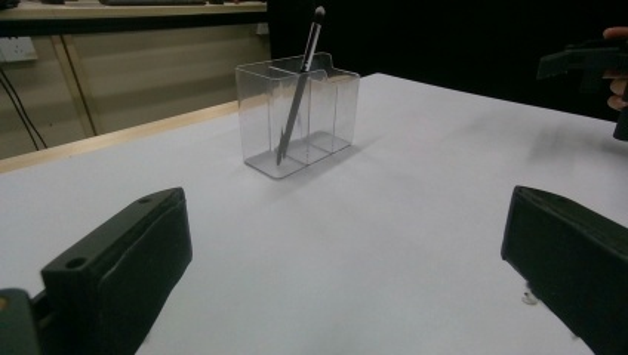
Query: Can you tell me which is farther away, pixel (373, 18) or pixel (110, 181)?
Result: Pixel (373, 18).
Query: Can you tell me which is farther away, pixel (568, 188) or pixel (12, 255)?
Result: Pixel (568, 188).
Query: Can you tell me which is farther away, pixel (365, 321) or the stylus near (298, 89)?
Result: The stylus near (298, 89).
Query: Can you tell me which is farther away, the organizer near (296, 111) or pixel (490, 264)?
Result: The organizer near (296, 111).
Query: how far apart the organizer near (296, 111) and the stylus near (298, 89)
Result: 2.1 cm.
